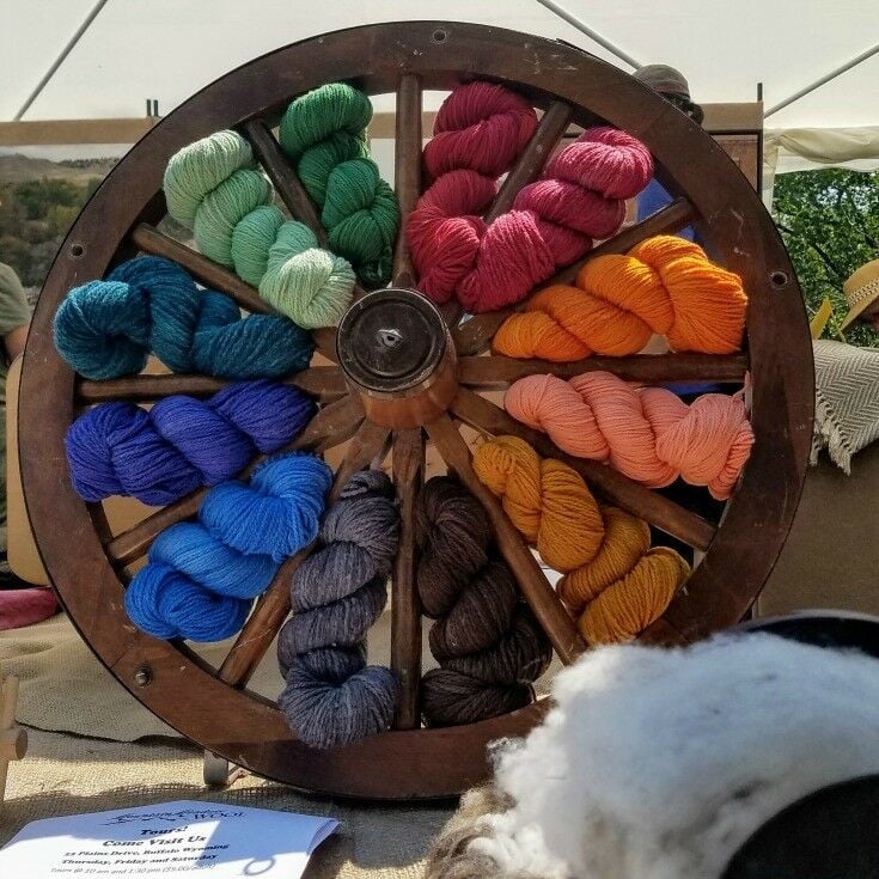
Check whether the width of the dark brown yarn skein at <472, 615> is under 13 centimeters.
Yes
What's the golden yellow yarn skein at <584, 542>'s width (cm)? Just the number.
8
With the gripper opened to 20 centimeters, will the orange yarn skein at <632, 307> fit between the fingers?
Yes
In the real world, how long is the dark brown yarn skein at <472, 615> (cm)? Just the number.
23
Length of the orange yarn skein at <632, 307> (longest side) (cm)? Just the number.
23
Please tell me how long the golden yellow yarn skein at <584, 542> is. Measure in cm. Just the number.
22
